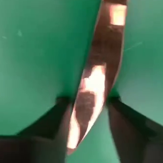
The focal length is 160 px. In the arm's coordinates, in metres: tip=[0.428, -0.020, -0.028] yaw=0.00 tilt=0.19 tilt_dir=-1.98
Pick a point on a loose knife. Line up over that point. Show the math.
Loose knife: at (99, 74)
Spot straight below the gripper: (90, 102)
Offset right in the image ≈ 0.004 m
Offset up in the image ≈ 0.025 m
Image right, in the arm's axes = (cos(yaw), sin(yaw)) = (cos(0.00), sin(0.00)) = (1.000, 0.000)
Image up, in the arm's axes = (-sin(yaw), cos(yaw)) = (0.000, 1.000)
Move = offset right × image right + offset up × image up = 0.004 × (1.000, 0.000) + 0.025 × (0.000, 1.000) = (0.004, 0.025) m
Goal = tip + move = (0.428, -0.020) + (0.004, 0.025) = (0.432, 0.005) m
Distance to move = √(0.004² + 0.025²) = 0.025 m
Lined up before moving (within 0.02 m)? 0.025 ≥ 0.02, so no
